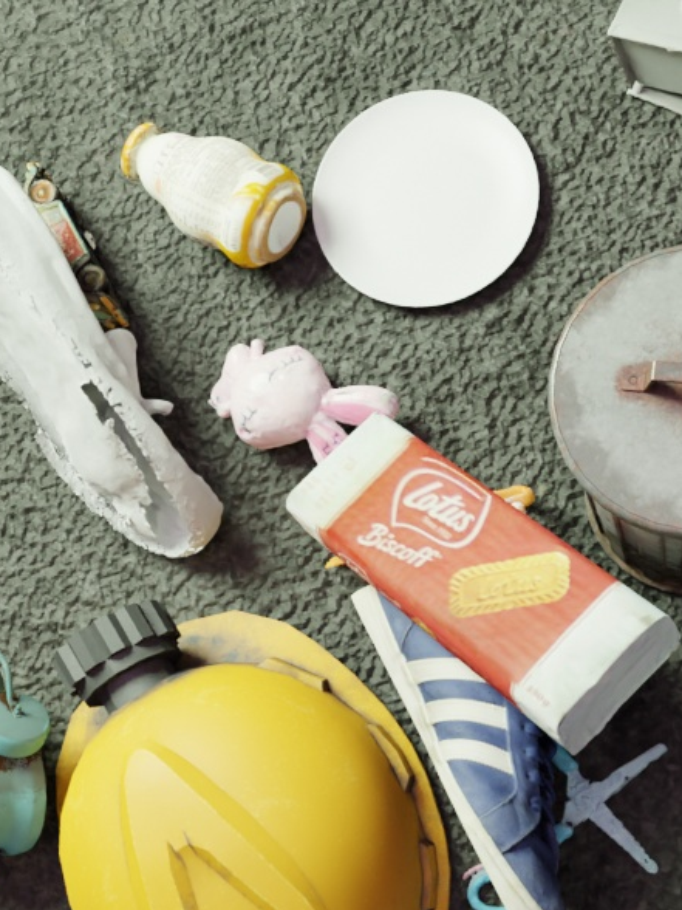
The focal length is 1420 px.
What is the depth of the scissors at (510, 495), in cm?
78.3
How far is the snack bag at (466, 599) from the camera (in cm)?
70.8
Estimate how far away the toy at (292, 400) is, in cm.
81.0
